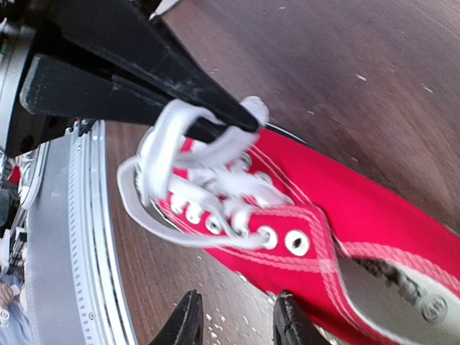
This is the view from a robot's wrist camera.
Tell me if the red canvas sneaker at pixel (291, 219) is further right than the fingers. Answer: Yes
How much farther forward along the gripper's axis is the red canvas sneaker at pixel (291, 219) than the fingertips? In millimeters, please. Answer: 19 mm
